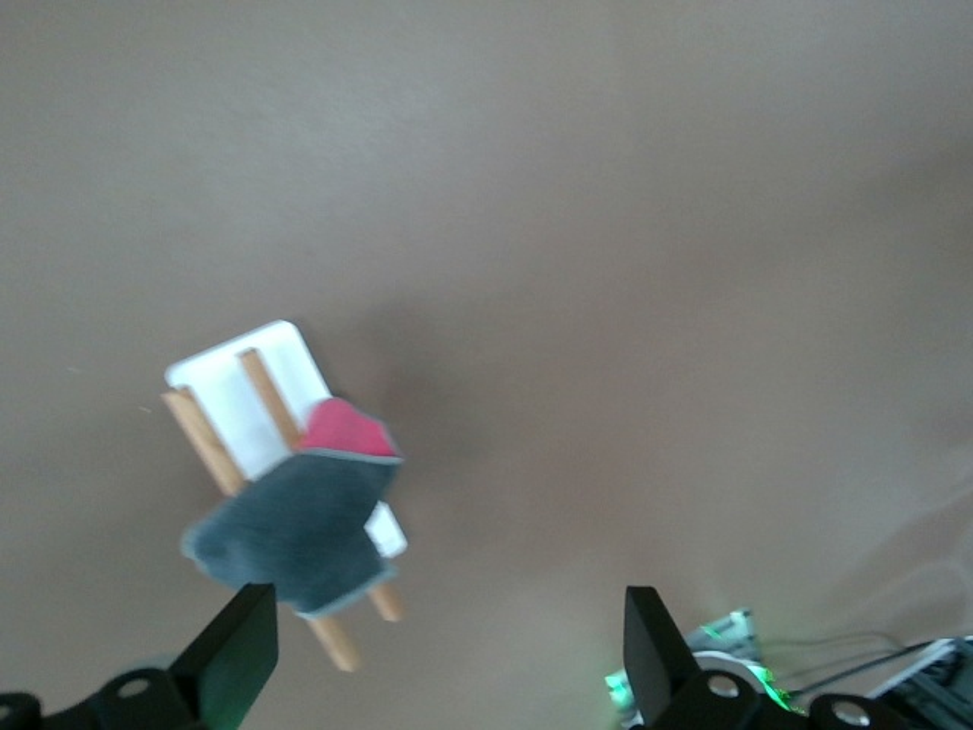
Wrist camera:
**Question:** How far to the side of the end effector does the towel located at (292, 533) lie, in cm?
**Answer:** left: 11.9 centimeters

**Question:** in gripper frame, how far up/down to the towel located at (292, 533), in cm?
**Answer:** down: 6.1 centimeters

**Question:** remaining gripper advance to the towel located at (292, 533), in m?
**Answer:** 0.212 meters

